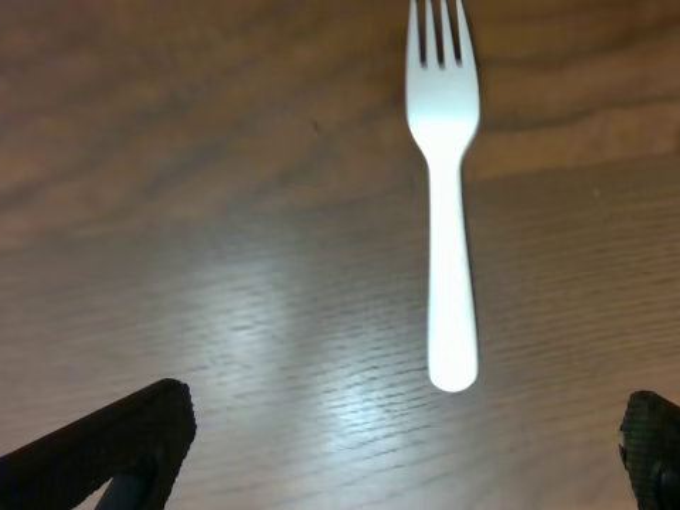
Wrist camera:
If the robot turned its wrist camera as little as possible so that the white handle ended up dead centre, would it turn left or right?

right

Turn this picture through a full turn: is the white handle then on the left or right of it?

right

